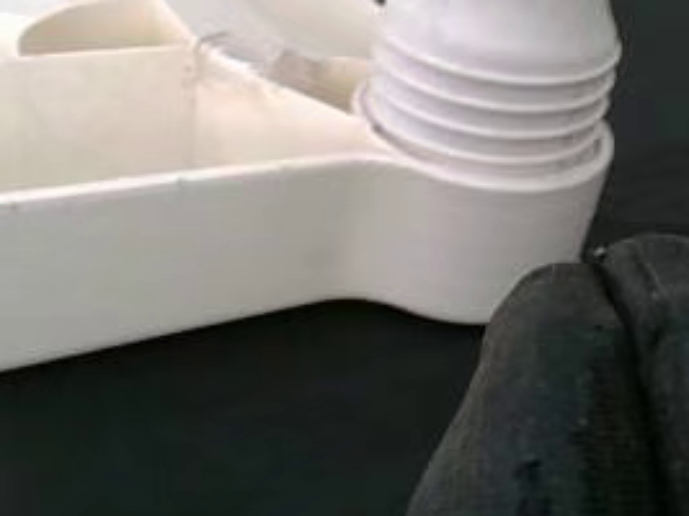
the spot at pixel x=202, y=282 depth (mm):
243
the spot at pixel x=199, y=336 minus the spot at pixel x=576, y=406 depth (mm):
175
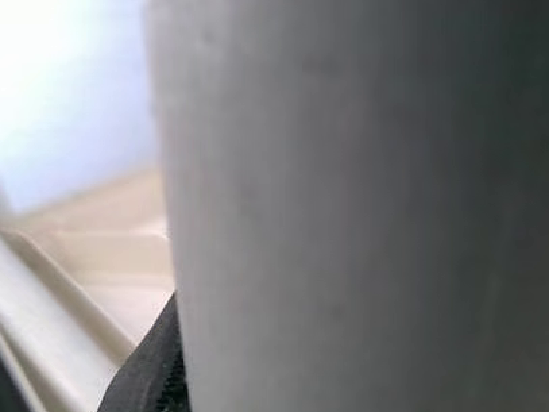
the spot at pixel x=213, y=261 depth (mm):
58
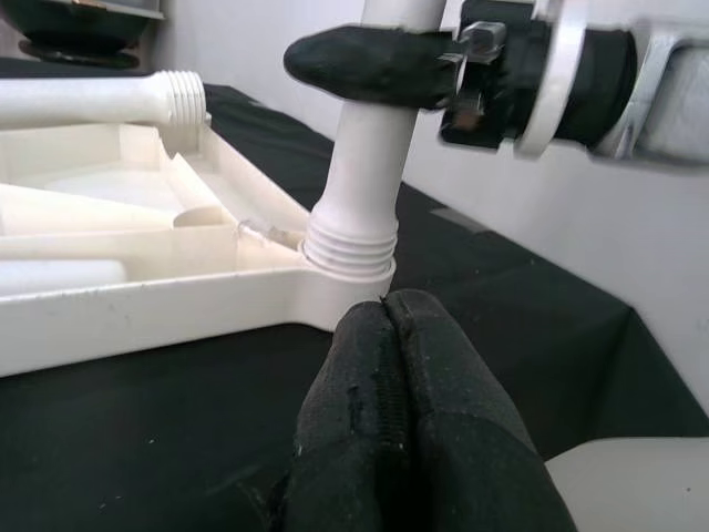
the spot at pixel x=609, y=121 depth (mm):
201
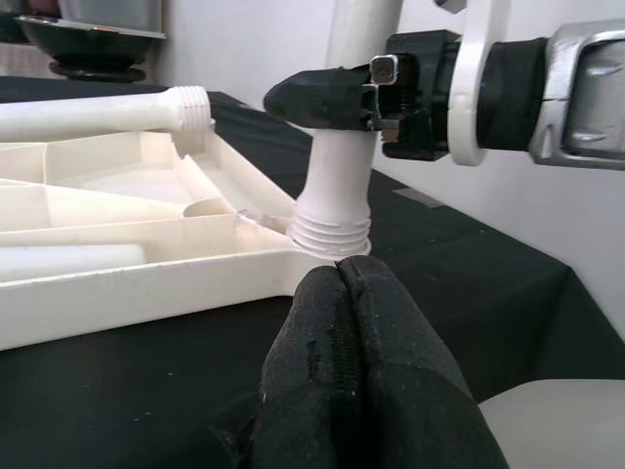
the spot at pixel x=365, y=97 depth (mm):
201
